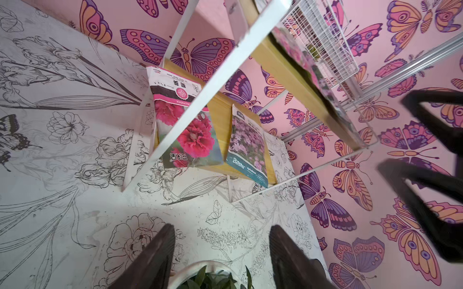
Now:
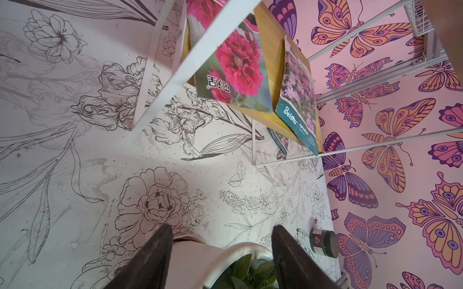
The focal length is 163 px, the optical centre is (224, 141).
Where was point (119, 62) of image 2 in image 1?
[112, 136]
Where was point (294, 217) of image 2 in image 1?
hidden
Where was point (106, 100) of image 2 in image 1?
[101, 165]
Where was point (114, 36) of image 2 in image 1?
[109, 118]
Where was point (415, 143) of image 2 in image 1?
[369, 164]
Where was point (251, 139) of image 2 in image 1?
[225, 179]
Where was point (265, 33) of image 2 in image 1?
[215, 108]
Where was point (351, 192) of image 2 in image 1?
[332, 218]
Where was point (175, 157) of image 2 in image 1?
[156, 203]
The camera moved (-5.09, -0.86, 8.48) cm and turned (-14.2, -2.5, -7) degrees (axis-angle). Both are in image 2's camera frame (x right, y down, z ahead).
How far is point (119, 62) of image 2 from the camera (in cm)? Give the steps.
Same point in image 1: (112, 136)
Lens distortion: small, but non-square pixels can throw off triangulation
Depth ≈ 25.2 cm
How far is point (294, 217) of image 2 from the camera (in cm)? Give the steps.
Same point in image 1: hidden, so can't triangulate
Depth ≈ 48.9 cm
